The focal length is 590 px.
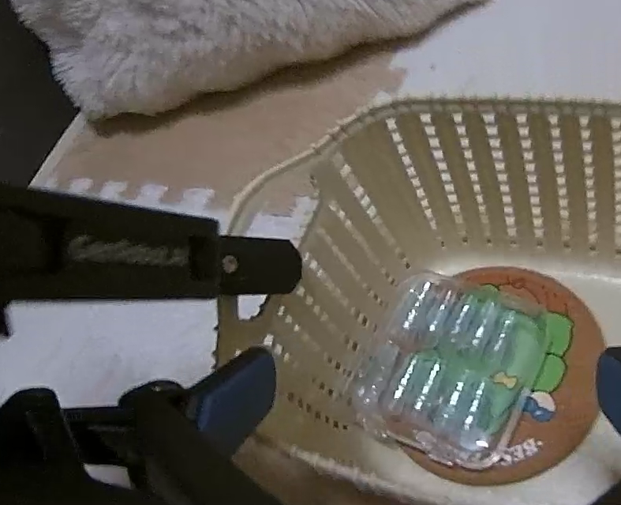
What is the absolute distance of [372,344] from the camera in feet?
0.846

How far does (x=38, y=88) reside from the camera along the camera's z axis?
19.48 inches

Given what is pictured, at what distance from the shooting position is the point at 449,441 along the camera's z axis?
22.1 cm

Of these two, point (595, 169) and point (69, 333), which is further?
point (69, 333)

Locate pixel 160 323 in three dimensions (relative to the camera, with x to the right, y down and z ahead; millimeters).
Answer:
(-90, 42, 340)

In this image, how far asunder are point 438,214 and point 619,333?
9.6 centimetres

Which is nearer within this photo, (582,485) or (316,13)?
(582,485)

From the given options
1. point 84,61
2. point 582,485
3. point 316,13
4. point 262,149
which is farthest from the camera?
point 84,61

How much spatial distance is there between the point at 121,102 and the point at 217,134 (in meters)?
0.088

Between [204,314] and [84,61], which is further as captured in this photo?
[84,61]

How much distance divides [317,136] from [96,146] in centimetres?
22.5

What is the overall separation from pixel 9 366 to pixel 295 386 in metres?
0.275

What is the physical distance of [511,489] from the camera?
207mm

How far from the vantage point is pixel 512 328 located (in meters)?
0.225

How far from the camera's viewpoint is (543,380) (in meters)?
0.220

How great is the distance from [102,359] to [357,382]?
17.8cm

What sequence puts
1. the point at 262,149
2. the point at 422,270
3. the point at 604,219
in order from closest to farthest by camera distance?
1. the point at 604,219
2. the point at 422,270
3. the point at 262,149

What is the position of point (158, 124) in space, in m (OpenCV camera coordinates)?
(-0.126, -0.101, 0.463)

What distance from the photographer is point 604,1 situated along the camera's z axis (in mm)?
340

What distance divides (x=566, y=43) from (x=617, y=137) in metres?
0.184

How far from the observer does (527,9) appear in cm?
36.7

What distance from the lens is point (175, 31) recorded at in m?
0.376

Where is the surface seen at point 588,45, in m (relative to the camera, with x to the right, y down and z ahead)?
(0.172, -0.131, 0.325)
